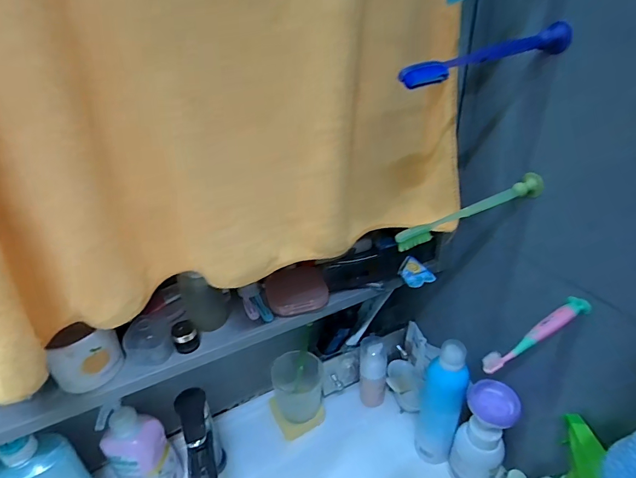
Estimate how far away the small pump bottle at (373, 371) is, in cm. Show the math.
Edges: (373, 335), (373, 407)
Real size across the view ~ 12.8 cm
Apparent size = 407 - 335 = 72 px
Focal length ~ 390 px
Depth = focal length * real size / apparent size = 390 * 12.8 / 72 = 69.3 cm
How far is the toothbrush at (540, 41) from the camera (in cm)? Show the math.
Edges: (401, 83), (572, 33)
Real size across the view ~ 15.4 cm
Apparent size = sqrt((572 - 401)**2 + (83 - 33)**2) = 178 px
Depth = focal length * real size / apparent size = 390 * 15.4 / 178 = 33.7 cm
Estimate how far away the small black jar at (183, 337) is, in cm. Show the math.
Edges: (185, 319), (185, 354)
Real size across the view ~ 4.1 cm
Apparent size = 354 - 319 = 35 px
Depth = focal length * real size / apparent size = 390 * 4.1 / 35 = 45.7 cm
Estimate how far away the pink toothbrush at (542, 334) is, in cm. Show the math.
Edges: (482, 368), (587, 300)
Real size across the view ~ 13.0 cm
Apparent size = sqrt((587 - 482)**2 + (368 - 300)**2) = 125 px
Depth = focal length * real size / apparent size = 390 * 13.0 / 125 = 40.6 cm
